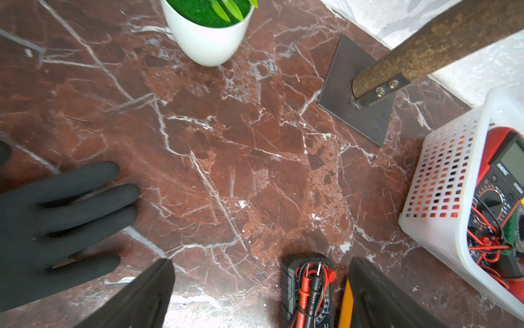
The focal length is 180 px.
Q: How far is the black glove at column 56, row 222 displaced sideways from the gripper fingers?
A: Left 18.5 cm.
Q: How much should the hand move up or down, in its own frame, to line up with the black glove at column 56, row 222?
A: Down 3.1 cm.
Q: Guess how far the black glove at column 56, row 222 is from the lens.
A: Around 16.6 cm.
